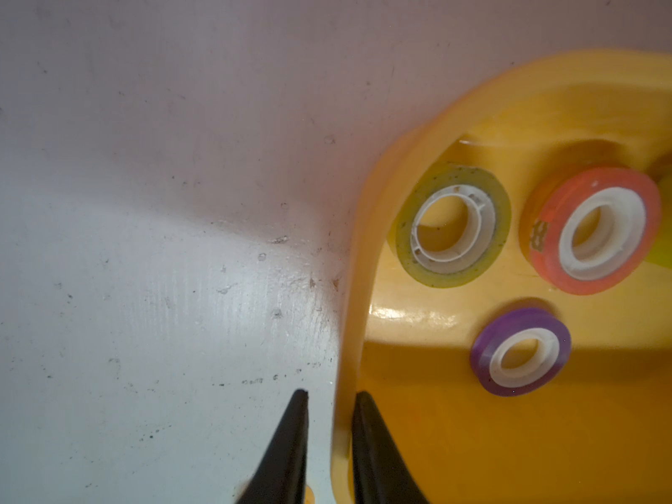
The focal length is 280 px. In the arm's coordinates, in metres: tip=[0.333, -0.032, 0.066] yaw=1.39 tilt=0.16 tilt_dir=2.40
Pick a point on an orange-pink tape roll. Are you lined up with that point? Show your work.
Orange-pink tape roll: pixel (539, 251)
Going straight down, the gripper lands at: (327, 408)
Offset right in the picture: about 0.100 m
Offset up in the picture: about 0.036 m
Picture right, in the arm's axes = (cos(yaw), sin(yaw)) = (cos(1.39), sin(1.39)) = (0.180, 0.984)
Picture up, in the arm's axes = (-sin(yaw), cos(yaw)) = (-0.984, 0.180)
Move = offset right * picture right + offset up * picture up = 0.100 * (0.180, 0.984) + 0.036 * (-0.984, 0.180) = (-0.017, 0.105) m
New position = tip + move = (0.333, -0.032) + (-0.017, 0.105) = (0.316, 0.073) m
Distance to move = sqrt((-0.017)^2 + 0.105^2) = 0.106 m
Lined up (within 0.02 m)? 0.106 >= 0.02, so no
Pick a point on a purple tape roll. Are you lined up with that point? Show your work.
Purple tape roll: pixel (481, 353)
Going straight down, the gripper lands at: (327, 408)
Offset right in the picture: about 0.090 m
Offset up in the picture: about -0.025 m, after correcting for the viewing angle (in raw pixels, the point is above the landing spot)
Picture right, in the arm's axes = (cos(yaw), sin(yaw)) = (cos(1.39), sin(1.39)) = (0.180, 0.984)
Picture up, in the arm's axes = (-sin(yaw), cos(yaw)) = (-0.984, 0.180)
Move = offset right * picture right + offset up * picture up = 0.090 * (0.180, 0.984) + (-0.025) * (-0.984, 0.180) = (0.041, 0.084) m
New position = tip + move = (0.333, -0.032) + (0.041, 0.084) = (0.374, 0.052) m
Distance to move = sqrt(0.041^2 + 0.084^2) = 0.093 m
Lined up (within 0.02 m)? 0.093 >= 0.02, so no
